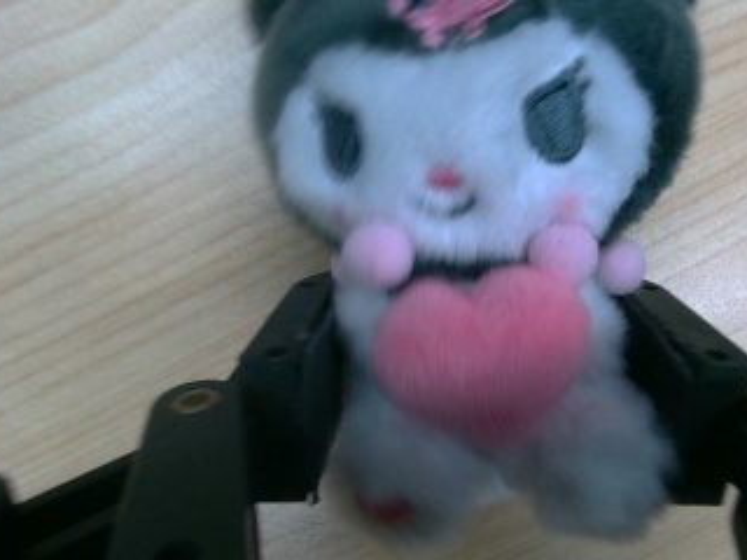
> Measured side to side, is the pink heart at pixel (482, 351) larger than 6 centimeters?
No.
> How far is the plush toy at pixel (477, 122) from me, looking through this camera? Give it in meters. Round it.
~0.07 meters.
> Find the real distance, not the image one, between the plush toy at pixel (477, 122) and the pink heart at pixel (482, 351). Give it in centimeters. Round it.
~3 centimeters.
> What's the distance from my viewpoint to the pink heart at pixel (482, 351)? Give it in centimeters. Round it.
~6 centimeters.
